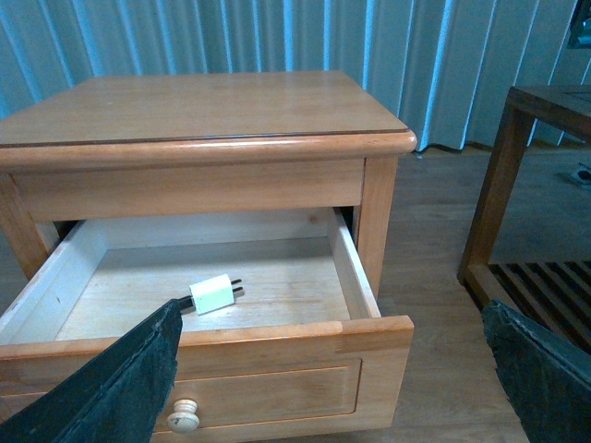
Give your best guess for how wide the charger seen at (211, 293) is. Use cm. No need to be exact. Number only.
4
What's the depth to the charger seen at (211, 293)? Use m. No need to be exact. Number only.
0.44
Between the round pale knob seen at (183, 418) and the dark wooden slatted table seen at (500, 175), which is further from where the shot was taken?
dark wooden slatted table
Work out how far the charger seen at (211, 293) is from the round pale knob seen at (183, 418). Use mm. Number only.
165
